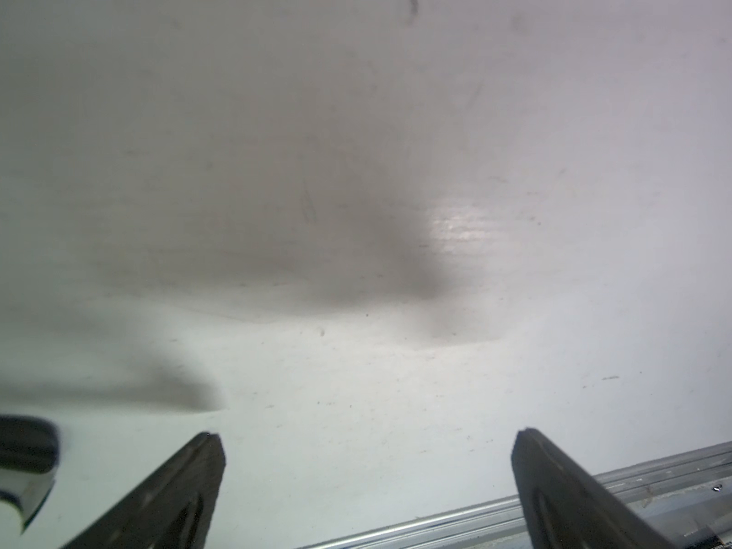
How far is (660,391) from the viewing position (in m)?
0.17

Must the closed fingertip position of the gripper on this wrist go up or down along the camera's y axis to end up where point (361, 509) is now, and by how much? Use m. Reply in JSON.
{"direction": "down", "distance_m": 0.076}

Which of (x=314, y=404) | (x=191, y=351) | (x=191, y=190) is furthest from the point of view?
(x=314, y=404)

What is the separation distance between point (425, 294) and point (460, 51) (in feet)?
0.19

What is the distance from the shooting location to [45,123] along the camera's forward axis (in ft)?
0.18

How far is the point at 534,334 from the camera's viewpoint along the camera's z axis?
0.381 ft

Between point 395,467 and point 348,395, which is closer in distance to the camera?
point 348,395

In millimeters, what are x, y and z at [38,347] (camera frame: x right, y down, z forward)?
(-84, 17, 80)

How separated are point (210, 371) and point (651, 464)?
329 millimetres

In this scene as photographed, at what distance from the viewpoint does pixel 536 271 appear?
0.10 m

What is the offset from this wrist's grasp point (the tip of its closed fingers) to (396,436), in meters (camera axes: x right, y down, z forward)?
(0.012, 0.019, 0.043)

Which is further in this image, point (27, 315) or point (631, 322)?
point (631, 322)

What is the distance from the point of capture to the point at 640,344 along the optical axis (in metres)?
0.14

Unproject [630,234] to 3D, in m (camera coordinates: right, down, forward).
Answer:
(0.085, -0.012, 0.096)

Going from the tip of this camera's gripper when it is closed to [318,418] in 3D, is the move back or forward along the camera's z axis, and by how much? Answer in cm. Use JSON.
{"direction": "forward", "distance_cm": 2.4}

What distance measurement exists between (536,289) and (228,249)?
0.10 meters

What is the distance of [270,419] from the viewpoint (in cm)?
11.5

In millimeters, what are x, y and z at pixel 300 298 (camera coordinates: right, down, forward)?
(-18, 6, 87)

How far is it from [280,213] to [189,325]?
0.04 meters

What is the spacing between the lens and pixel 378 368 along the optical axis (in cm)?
11.0

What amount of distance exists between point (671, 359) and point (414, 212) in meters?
0.17

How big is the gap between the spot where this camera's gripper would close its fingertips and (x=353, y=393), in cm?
2.3

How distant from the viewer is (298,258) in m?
0.08

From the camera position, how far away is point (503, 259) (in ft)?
0.30

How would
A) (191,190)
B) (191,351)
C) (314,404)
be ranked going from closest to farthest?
(191,190)
(191,351)
(314,404)

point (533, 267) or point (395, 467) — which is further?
point (395, 467)

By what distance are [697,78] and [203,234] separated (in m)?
0.12
